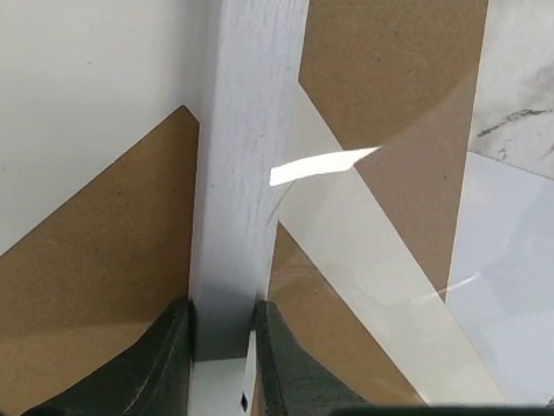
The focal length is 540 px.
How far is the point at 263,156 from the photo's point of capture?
0.13 metres

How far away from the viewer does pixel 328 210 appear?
5.91 inches

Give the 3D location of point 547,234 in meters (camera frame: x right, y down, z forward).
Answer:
(0.088, 0.009, 0.179)

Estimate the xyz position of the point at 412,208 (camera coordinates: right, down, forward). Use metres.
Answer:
(0.039, 0.000, 0.158)

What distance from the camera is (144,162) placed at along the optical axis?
0.429ft

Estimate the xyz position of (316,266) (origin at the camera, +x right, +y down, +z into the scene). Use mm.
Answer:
(11, 17, 157)

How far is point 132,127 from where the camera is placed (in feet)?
0.42

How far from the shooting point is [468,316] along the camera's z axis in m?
0.18

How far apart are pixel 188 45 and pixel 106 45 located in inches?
0.71

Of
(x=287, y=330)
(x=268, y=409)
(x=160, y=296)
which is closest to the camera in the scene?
(x=268, y=409)

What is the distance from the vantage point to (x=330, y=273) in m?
0.16

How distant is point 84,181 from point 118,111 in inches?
0.76

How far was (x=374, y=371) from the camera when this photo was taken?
0.18 meters

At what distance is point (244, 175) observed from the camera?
0.13 meters

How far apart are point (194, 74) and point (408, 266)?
8.7 centimetres

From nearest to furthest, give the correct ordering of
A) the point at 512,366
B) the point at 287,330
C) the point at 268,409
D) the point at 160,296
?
1. the point at 268,409
2. the point at 287,330
3. the point at 160,296
4. the point at 512,366

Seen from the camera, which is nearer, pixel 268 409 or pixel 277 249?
pixel 268 409

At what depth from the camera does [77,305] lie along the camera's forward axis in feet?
0.46

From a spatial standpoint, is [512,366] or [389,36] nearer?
[389,36]

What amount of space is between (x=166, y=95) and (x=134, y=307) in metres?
0.06

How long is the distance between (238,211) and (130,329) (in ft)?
0.16

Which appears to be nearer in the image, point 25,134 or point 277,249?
point 25,134
